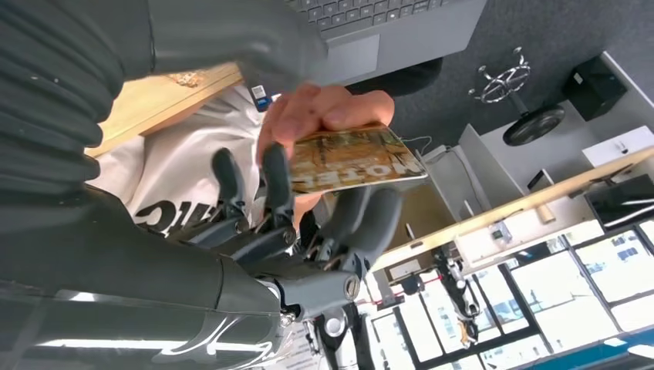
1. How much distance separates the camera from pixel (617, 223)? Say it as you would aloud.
Two hundred forty-six centimetres.
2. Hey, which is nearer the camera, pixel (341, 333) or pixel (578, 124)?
Pixel (341, 333).
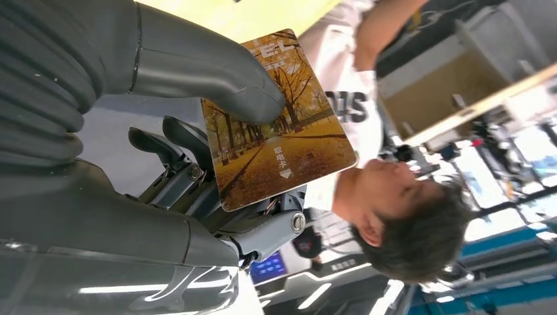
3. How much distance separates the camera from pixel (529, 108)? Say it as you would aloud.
Two hundred thirty-five centimetres.
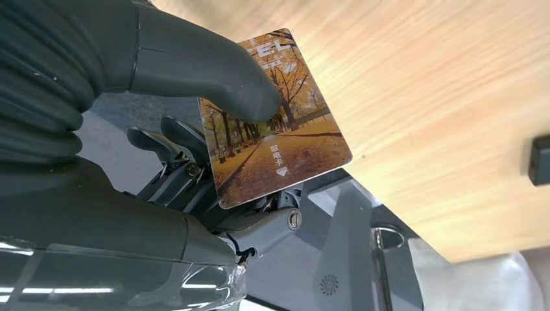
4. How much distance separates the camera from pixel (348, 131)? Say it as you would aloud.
Twenty-five centimetres.
